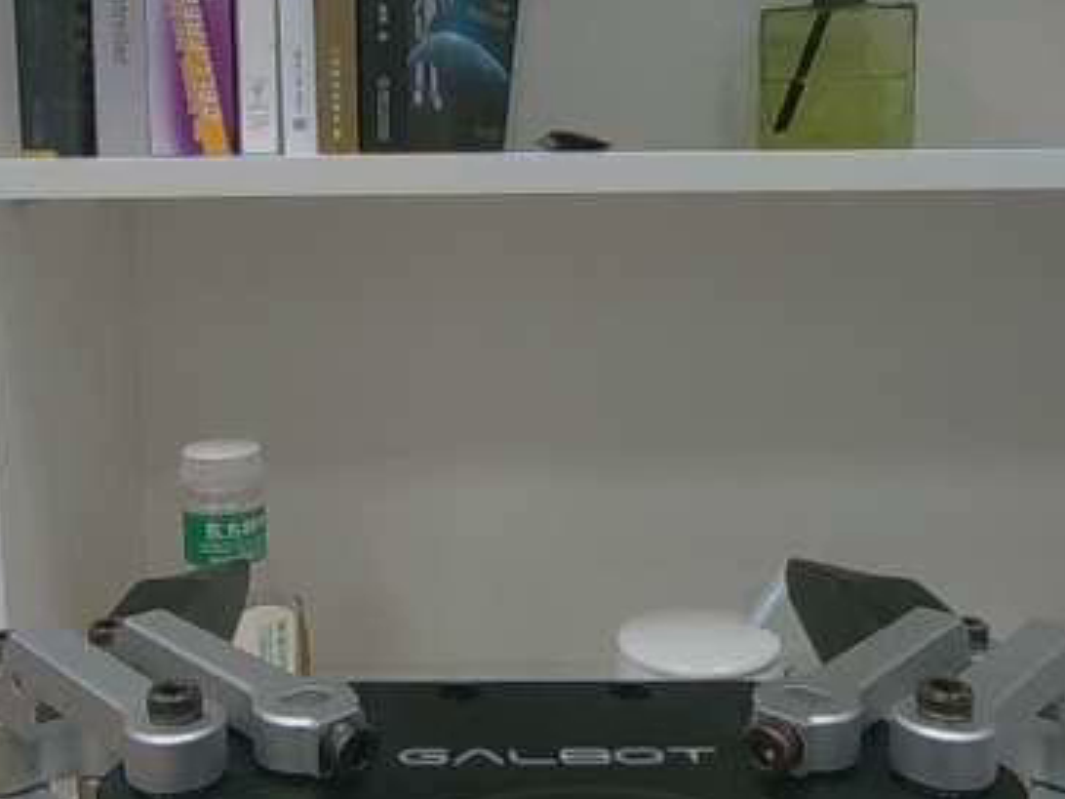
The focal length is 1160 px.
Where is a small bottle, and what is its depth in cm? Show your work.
Pixel: (855, 103)
Edge pixels: (762, 52), (914, 52)
Size in pixels = 914 - 762 = 152 px
True size ≈ 8.6 cm
Distance = focal length * true size / size in pixels = 1160 * 8.6 / 152 = 65.6 cm
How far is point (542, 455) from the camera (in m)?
0.779
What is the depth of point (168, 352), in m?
0.769
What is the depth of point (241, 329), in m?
0.768
